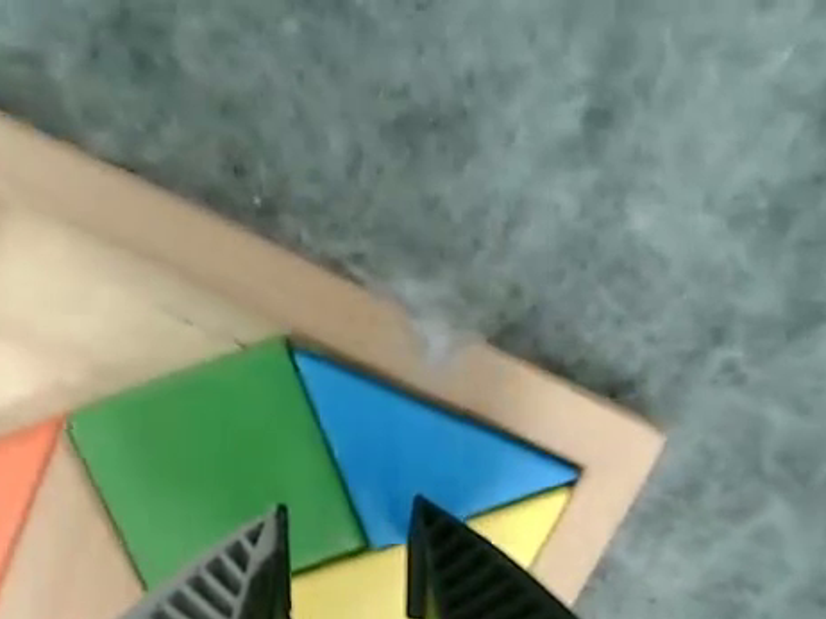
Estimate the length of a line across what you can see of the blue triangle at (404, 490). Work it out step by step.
True span ~ 2.4 cm
Edges: (381, 547), (439, 408)
Apparent span = sqrt((439 - 381)**2 + (547 - 408)**2) = 151 px
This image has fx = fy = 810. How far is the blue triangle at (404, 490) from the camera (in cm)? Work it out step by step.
Distance from the camera = focal length * true span / apparent span = 810 * 2.4 / 151 = 12.9 cm
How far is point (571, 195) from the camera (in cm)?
12.3
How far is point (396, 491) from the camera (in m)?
0.127
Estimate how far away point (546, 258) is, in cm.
12.6
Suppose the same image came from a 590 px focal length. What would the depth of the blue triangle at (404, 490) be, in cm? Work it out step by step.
Distance from the camera = focal length * true span / apparent span = 590 * 2.4 / 151 = 9.4 cm
